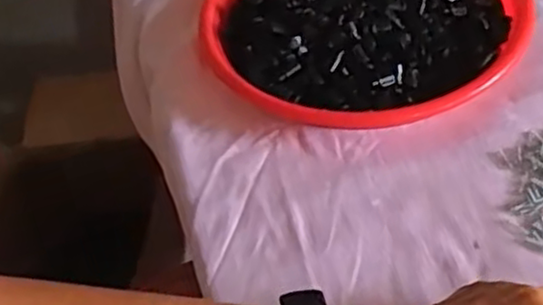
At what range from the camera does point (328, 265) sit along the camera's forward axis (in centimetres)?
42.9

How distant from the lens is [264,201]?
1.538 feet

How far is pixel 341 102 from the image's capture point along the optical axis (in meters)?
0.491

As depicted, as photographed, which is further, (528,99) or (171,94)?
(171,94)

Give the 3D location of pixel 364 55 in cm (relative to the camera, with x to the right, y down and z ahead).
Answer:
(6.8, -7.0, 50.2)

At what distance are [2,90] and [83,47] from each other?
0.130 meters

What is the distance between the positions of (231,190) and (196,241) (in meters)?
0.043

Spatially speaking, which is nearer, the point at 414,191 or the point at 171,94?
the point at 414,191

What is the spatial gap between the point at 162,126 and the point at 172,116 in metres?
0.012

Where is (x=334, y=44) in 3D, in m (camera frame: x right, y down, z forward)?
(0.047, -0.079, 0.510)

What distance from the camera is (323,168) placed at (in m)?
0.476

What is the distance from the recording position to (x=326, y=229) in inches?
17.43

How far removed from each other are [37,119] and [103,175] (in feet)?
0.360

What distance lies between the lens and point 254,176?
482 mm

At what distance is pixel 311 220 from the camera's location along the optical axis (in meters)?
0.449

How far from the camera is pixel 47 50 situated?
3.329ft

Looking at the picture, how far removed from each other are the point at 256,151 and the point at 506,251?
18.4 cm

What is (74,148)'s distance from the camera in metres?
0.936

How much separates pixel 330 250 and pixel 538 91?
0.652 ft

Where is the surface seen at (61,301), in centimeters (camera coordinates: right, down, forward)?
(-9.3, 6.7, 32.8)
